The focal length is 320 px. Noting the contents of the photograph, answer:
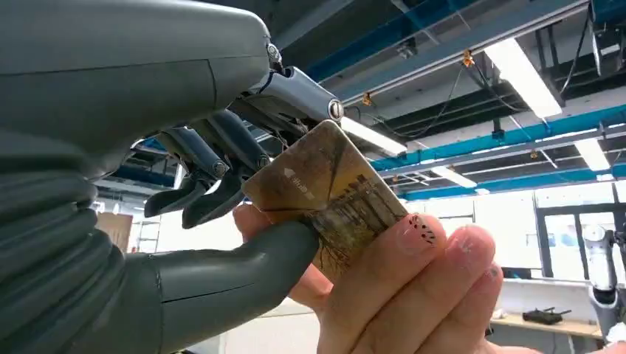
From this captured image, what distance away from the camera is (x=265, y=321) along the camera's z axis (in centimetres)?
41.3

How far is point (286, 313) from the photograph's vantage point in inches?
17.05
